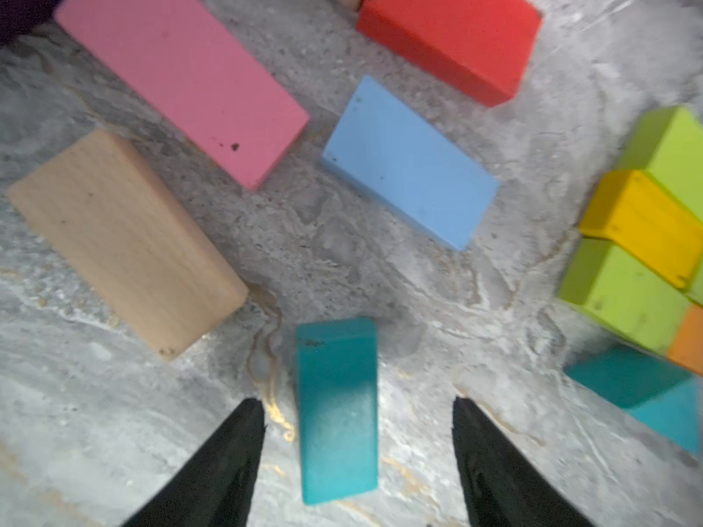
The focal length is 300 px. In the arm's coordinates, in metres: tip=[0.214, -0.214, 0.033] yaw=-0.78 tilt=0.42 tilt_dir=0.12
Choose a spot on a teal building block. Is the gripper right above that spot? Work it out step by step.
Teal building block: at (337, 346)
Spot straight below the gripper: (351, 396)
Error right in the image ≈ -0.006 m
Error up in the image ≈ 0.018 m
Image right, in the arm's axes = (cos(yaw), sin(yaw)) = (cos(-0.78), sin(-0.78)) = (0.711, -0.703)
Image up, in the arm's axes = (-sin(yaw), cos(yaw)) = (0.703, 0.711)
Move = error right × image right + error up × image up = -0.006 × (0.711, -0.703) + 0.018 × (0.703, 0.711) = (0.008, 0.017) m
New position = tip + move = (0.214, -0.214) + (0.008, 0.017) = (0.222, -0.197) m
Length of the move = √(0.008² + 0.017²) = 0.019 m
Lined up (within 0.02 m)? 0.019 < 0.02, so yes
